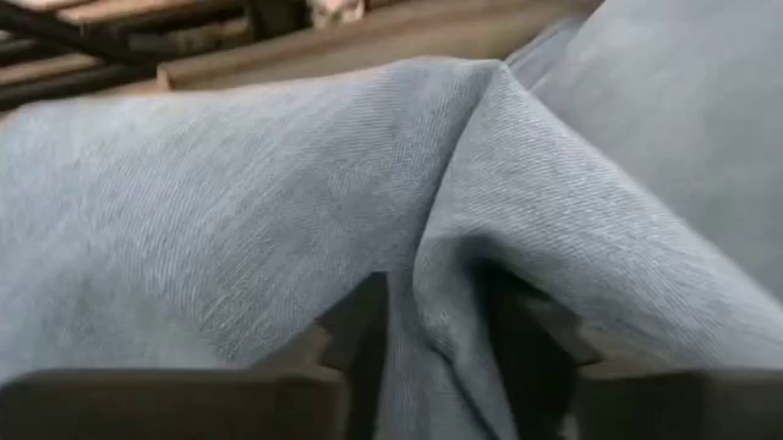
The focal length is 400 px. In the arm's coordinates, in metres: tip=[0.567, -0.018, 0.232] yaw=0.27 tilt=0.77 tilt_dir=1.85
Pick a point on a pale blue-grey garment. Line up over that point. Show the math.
Pale blue-grey garment: at (204, 208)
Where the gripper would land: (435, 288)
Offset right in the image ~ -0.066 m
Offset up in the image ~ 0.021 m
Image right, in the arm's axes = (cos(yaw), sin(yaw)) = (cos(0.27), sin(0.27)) = (0.964, 0.267)
Image up, in the arm's axes = (-sin(yaw), cos(yaw)) = (-0.267, 0.964)
Move = offset right * image right + offset up * image up = -0.066 * (0.964, 0.267) + 0.021 * (-0.267, 0.964) = (-0.069, 0.003) m
New position = tip + move = (0.567, -0.018) + (-0.069, 0.003) = (0.498, -0.015) m
Distance to move = sqrt((-0.069)**2 + 0.003**2) = 0.069 m
Lined up before moving (within 0.02 m)? 0.069 >= 0.02, so no
